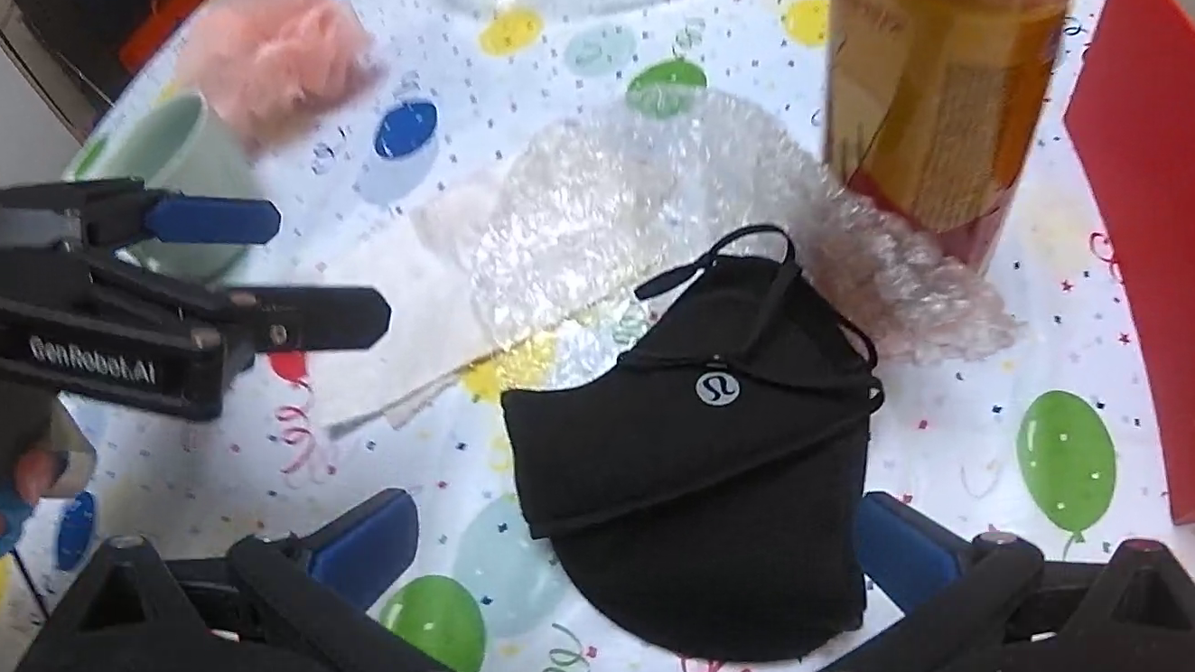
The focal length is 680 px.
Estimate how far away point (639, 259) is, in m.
0.26
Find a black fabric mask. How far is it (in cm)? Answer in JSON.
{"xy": [695, 484], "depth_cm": 18.5}
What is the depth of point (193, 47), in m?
0.30
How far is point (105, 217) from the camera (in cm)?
17.6
